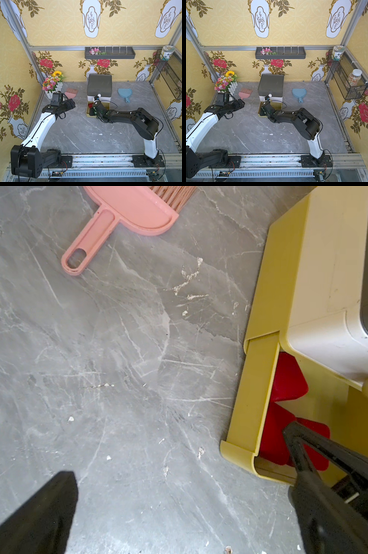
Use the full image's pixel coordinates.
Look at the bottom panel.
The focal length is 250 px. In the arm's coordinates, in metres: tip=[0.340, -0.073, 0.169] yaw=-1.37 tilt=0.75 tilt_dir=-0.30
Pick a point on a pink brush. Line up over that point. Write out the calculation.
Pink brush: pixel (131, 195)
Where the gripper would land: (113, 428)
Error right in the picture ≈ 0.008 m
Error up in the picture ≈ 0.238 m
Picture right, in the arm's axes = (cos(yaw), sin(yaw)) = (cos(-1.37), sin(-1.37)) = (0.199, -0.980)
Picture up, in the arm's axes = (-sin(yaw), cos(yaw)) = (0.980, 0.199)
Move = error right · picture right + error up · picture up = 0.008 · (0.199, -0.980) + 0.238 · (0.980, 0.199) = (0.235, 0.040) m
Goal = tip + move = (0.340, -0.073) + (0.235, 0.040) = (0.575, -0.033) m
Length of the move = √(0.235² + 0.040²) = 0.238 m
Already lined up (within 0.02 m)? 0.238 ≥ 0.02, so no
